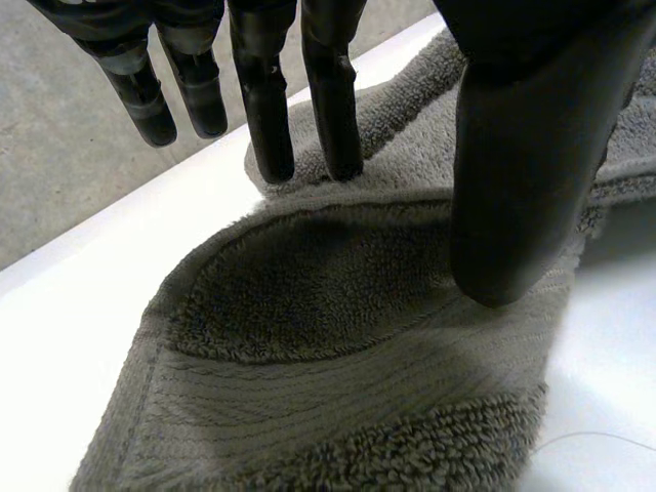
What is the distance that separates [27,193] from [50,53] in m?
0.184

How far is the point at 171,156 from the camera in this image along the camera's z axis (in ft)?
2.054

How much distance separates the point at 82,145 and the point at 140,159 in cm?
7.7

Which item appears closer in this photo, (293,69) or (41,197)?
(41,197)

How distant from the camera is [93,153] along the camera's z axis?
1.855ft

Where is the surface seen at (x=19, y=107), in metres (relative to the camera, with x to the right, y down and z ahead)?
(-0.394, -0.182, 0.509)

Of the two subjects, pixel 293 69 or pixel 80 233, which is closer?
pixel 80 233

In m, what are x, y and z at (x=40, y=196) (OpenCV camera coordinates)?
(-0.391, -0.072, 0.541)

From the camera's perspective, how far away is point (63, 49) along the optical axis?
1.712 feet

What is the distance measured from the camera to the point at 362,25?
0.775 m

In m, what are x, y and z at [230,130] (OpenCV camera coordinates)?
(-0.165, -0.199, 0.672)

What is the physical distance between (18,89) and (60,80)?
4.9 centimetres

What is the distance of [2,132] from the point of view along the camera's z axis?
504mm

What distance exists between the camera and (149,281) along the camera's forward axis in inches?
15.31

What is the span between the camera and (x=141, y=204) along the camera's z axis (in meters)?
0.545

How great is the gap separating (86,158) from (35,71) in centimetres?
11.8

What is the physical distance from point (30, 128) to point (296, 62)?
423 millimetres

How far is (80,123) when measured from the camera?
54.9cm

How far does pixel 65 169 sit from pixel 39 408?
14.74 inches

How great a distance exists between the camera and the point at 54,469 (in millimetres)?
253
